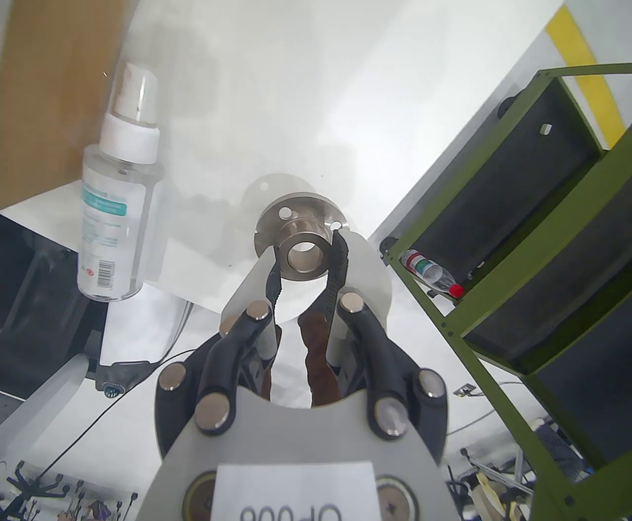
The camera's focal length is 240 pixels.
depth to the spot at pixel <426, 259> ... 72 centimeters
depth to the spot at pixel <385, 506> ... 4 centimeters
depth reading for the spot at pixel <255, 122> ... 14 centimeters
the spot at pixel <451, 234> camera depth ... 75 centimeters
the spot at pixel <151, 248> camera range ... 18 centimeters
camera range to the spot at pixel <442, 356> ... 127 centimeters
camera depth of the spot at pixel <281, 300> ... 21 centimeters
